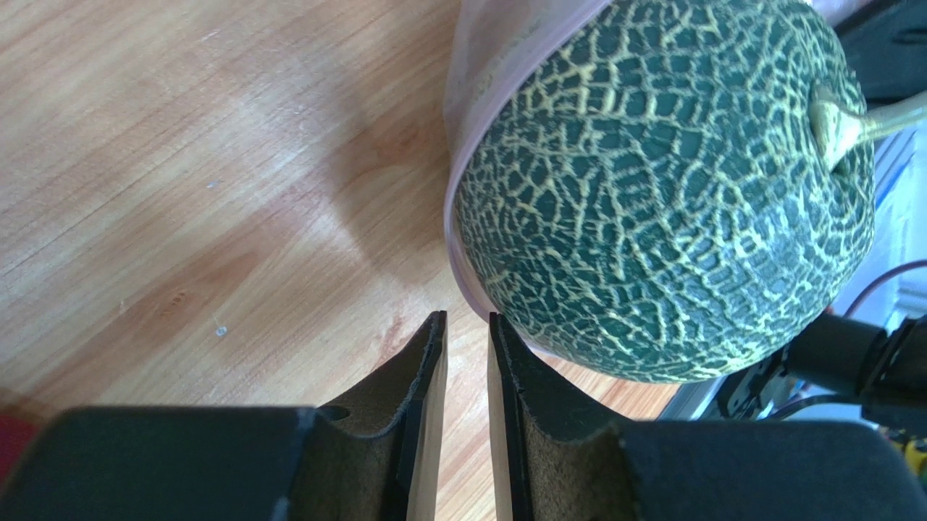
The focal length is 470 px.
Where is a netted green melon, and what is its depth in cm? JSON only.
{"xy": [664, 226], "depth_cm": 9.6}
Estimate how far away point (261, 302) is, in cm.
14.9
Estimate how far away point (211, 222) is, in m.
0.135
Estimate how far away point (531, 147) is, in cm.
10.5
